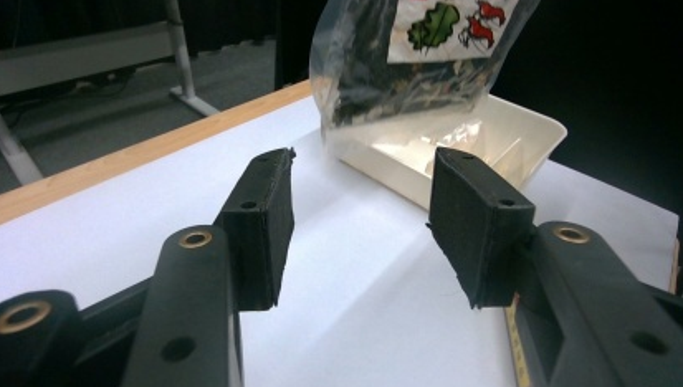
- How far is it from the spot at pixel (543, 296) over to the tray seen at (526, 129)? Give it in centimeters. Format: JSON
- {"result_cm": 38.6}
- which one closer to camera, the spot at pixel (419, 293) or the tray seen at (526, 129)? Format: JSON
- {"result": "spot at pixel (419, 293)"}
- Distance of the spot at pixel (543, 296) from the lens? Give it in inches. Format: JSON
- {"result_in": 2.8}
